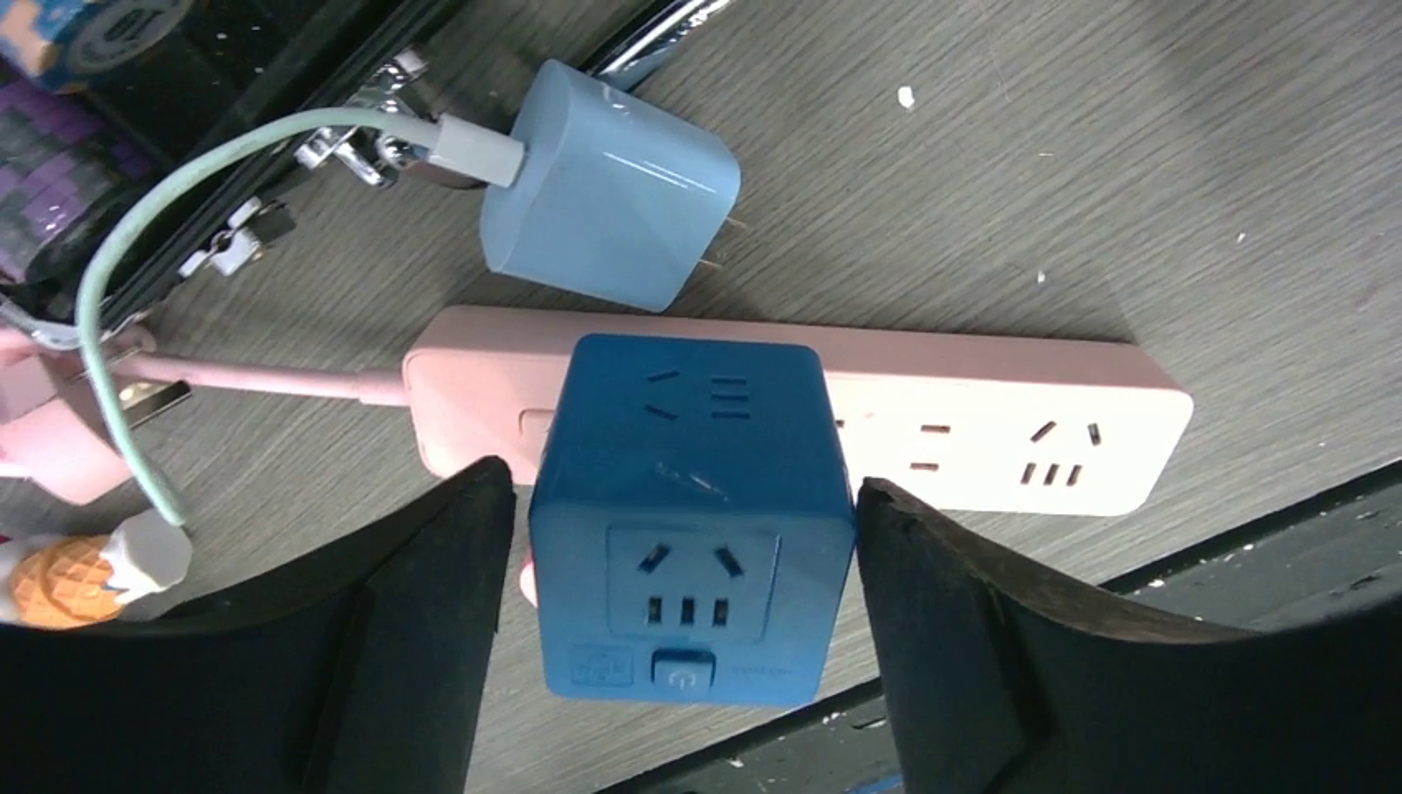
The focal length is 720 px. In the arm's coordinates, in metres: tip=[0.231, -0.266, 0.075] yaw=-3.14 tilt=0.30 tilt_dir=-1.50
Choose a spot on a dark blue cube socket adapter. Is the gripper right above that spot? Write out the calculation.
Dark blue cube socket adapter: at (693, 530)
Spot straight below the gripper: (685, 486)
Offset right in the image ≈ 0.002 m
Offset up in the image ≈ 0.010 m (measured parallel to the ground, though from here the point appears below the landing spot)
Image right, in the arm's axes = (cos(yaw), sin(yaw)) = (cos(-3.14), sin(-3.14)) = (-1.000, -0.002)
Image up, in the arm's axes = (-sin(yaw), cos(yaw)) = (0.002, -1.000)
Move = offset right × image right + offset up × image up = 0.002 × (-1.000, -0.002) + 0.010 × (0.002, -1.000) = (-0.002, -0.010) m
Target = tip + move = (0.231, -0.266) + (-0.002, -0.010) = (0.229, -0.276) m
Length of the move = √((-0.002)² + (-0.010)²) = 0.010 m
Lined up (within 0.02 m)? 0.010 < 0.02, so yes
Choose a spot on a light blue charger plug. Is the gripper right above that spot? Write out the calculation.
Light blue charger plug: at (600, 227)
Spot straight below the gripper: (685, 486)
Offset right in the image ≈ -0.019 m
Offset up in the image ≈ 0.045 m
Image right, in the arm's axes = (cos(yaw), sin(yaw)) = (cos(-3.14), sin(-3.14)) = (-1.000, -0.002)
Image up, in the arm's axes = (-sin(yaw), cos(yaw)) = (0.002, -1.000)
Move = offset right × image right + offset up × image up = -0.019 × (-1.000, -0.002) + 0.045 × (0.002, -1.000) = (0.019, -0.045) m
Target = tip + move = (0.231, -0.266) + (0.019, -0.045) = (0.250, -0.311) m
Length of the move = √(0.019² + (-0.045)²) = 0.049 m
Lined up (within 0.02 m)? 0.049 ≥ 0.02, so no
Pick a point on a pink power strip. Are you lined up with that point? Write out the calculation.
Pink power strip: at (1009, 425)
Spot straight below the gripper: (685, 486)
Offset right in the image ≈ 0.083 m
Offset up in the image ≈ -0.009 m (measured parallel to the ground, though from here the point appears above the landing spot)
Image right, in the arm's axes = (cos(yaw), sin(yaw)) = (cos(-3.14), sin(-3.14)) = (-1.000, -0.002)
Image up, in the arm's axes = (-sin(yaw), cos(yaw)) = (0.002, -1.000)
Move = offset right × image right + offset up × image up = 0.083 × (-1.000, -0.002) + (-0.009) × (0.002, -1.000) = (-0.083, 0.009) m
Target = tip + move = (0.231, -0.266) + (-0.083, 0.009) = (0.148, -0.257) m
Length of the move = √((-0.083)² + 0.009²) = 0.083 m
Lined up (within 0.02 m)? 0.083 ≥ 0.02, so no
